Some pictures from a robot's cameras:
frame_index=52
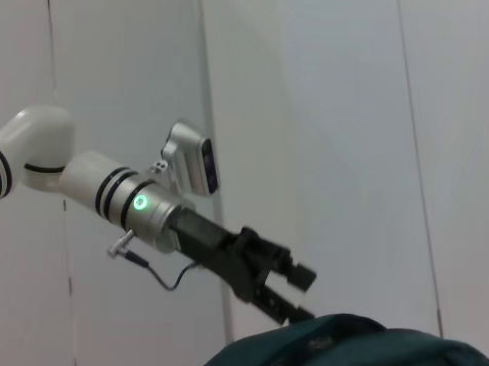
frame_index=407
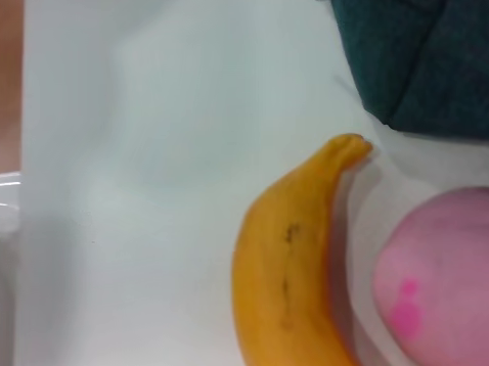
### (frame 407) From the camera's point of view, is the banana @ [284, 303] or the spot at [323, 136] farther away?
It's the spot at [323, 136].

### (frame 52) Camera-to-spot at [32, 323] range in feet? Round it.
Close to 5 feet.

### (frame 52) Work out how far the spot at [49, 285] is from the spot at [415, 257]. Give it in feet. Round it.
Estimated: 3 feet.

